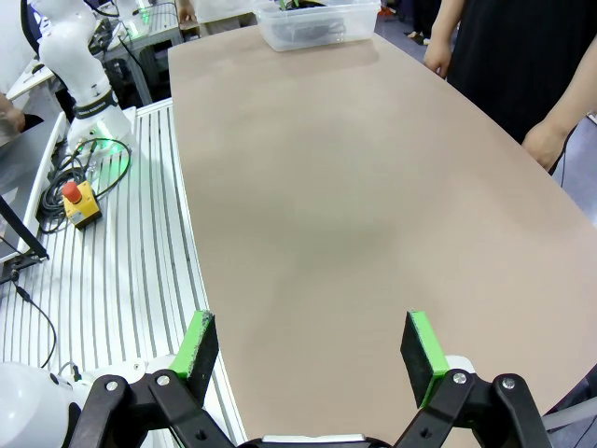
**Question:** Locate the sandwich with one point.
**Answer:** I can't tell, because I don't see any sandwich.

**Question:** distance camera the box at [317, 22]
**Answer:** The box at [317, 22] sits about 0.733 meters away.

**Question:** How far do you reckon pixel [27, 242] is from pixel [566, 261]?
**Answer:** I'd say 0.940 meters.

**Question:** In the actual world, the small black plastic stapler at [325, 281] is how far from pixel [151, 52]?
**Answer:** I don't see any small black plastic stapler in this image.

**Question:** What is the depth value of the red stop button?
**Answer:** It's 0.619 meters away.

